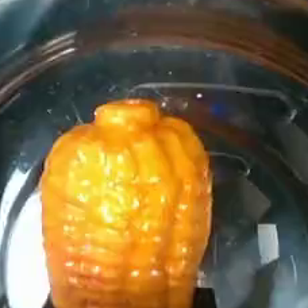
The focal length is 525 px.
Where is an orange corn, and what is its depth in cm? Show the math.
Pixel: (127, 234)
Edge pixels: (48, 275), (197, 275)
Apparent span = 197 − 48 = 149 px
Actual span ≈ 3.7 cm
Distance = focal length × actual span / apparent span = 525 × 3.7 / 149 = 13.0 cm
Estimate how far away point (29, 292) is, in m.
0.211
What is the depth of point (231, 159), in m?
0.217
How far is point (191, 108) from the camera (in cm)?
20.8
